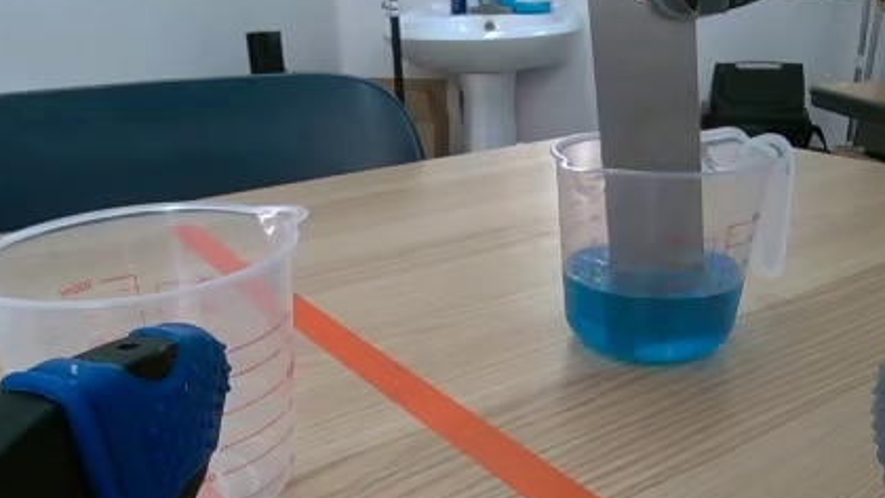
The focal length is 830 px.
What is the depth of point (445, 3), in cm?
256.7
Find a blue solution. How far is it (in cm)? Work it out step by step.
Pixel: (664, 317)
Endpoints: (568, 302), (736, 312)
Size in pixels = sqrt((736 - 568)**2 + (312 - 302)**2) = 168 px
Actual size ~ 7.2 cm
Distance from the camera = focal length * actual size / size in pixels = 830 * 7.2 / 168 = 35.6 cm
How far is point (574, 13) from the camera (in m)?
2.507
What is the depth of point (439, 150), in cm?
266.3
